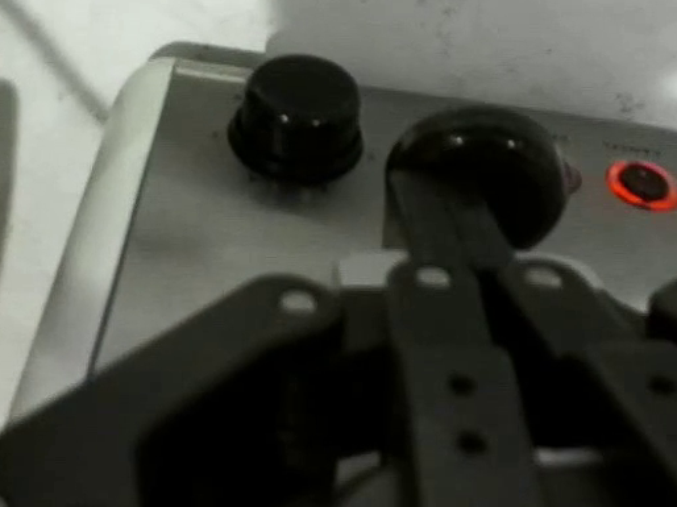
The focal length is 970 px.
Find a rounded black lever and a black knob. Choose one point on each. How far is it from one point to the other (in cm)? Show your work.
Rounded black lever: at (516, 154), depth: about 16.6 cm
Black knob: at (299, 117), depth: about 20.0 cm
Offset across the image: about 3.6 cm
Depth offset = 20.0 - 16.6 = 3.4 cm
Distance = sqrt(offset across the image^2 + depth offset^2) = sqrt(3.6^2 + 3.4^2) = 5.0 cm
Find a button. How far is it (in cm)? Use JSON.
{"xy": [644, 185], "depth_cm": 21.5}
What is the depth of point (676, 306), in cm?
12.0
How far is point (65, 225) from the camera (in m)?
0.316
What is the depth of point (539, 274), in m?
0.128
